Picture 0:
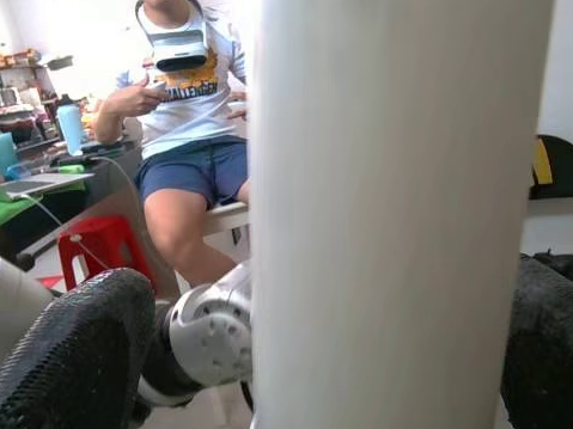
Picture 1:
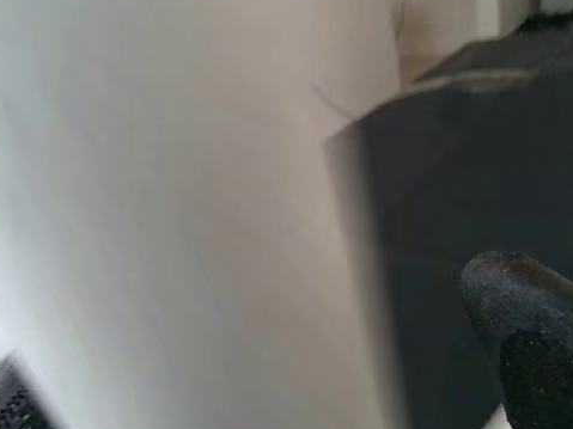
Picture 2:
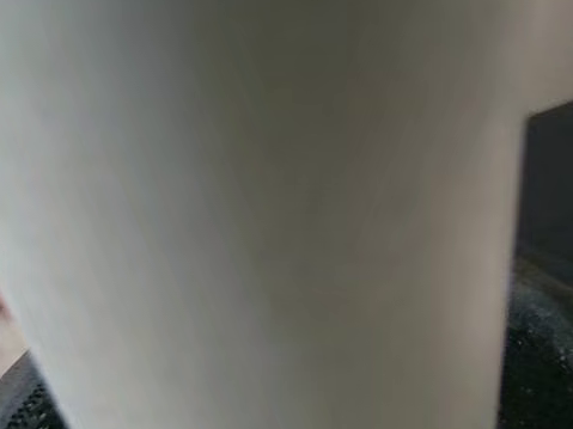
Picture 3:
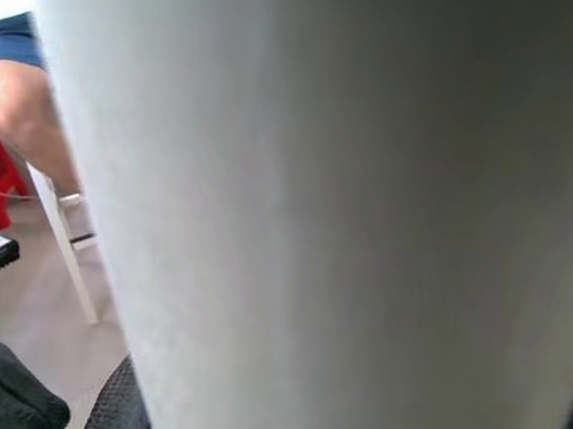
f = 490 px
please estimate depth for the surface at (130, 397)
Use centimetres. The surface at (130, 397) sits about 6.6cm away.
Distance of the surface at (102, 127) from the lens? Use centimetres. Maybe 4.9cm.
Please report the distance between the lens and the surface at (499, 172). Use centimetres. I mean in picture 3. 4.5cm.
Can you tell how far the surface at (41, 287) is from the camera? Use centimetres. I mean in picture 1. It's 6.0cm away.
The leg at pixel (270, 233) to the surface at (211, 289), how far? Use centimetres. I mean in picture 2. roughly 0.9cm
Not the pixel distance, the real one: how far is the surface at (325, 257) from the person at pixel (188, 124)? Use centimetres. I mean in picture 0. Close to 116.4cm.
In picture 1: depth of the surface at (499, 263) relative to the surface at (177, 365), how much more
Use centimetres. My estimate is 2.6cm.
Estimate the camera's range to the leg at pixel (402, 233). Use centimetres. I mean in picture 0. That's 5.8cm.
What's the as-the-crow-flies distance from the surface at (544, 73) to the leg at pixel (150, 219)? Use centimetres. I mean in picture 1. Roughly 104.3cm.
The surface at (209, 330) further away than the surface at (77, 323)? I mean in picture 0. yes
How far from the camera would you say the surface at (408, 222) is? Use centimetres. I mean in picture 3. The surface at (408, 222) sits about 4.6cm away.
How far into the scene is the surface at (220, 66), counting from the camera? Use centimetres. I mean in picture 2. Depth: 4.3cm.
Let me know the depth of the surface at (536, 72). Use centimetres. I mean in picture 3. Roughly 4.2cm.
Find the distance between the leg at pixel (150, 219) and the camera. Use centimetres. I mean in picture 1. Roughly 5.6cm.
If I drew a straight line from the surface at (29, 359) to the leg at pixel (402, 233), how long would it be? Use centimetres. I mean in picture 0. Straight line: 5.1cm.
